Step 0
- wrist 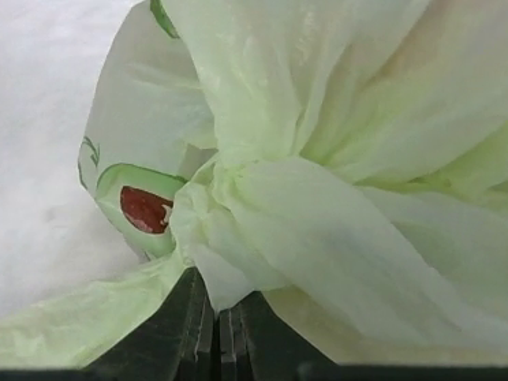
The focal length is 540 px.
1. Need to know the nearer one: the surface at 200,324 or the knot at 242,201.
surface at 200,324
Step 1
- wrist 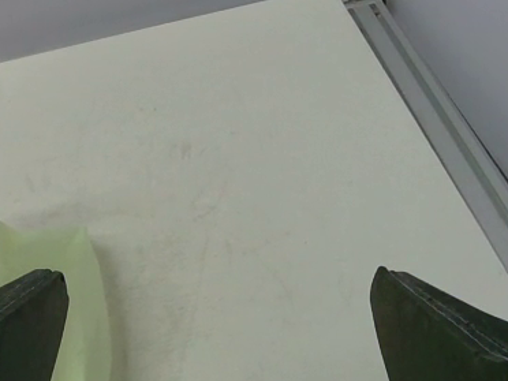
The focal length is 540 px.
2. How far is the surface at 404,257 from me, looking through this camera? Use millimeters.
447
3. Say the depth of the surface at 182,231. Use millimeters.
484
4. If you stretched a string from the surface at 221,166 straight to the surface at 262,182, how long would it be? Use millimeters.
47
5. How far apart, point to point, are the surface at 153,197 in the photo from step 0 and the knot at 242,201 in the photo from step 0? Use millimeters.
45
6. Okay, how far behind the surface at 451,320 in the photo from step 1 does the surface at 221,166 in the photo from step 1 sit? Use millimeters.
431
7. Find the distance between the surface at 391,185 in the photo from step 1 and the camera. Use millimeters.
499
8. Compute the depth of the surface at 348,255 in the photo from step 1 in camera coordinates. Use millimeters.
452
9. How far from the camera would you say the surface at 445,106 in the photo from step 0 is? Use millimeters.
162
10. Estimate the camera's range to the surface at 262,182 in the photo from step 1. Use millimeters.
515
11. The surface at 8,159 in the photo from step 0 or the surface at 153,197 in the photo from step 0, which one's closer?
surface at 153,197 in the photo from step 0
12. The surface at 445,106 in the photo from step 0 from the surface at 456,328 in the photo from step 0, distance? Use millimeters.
64
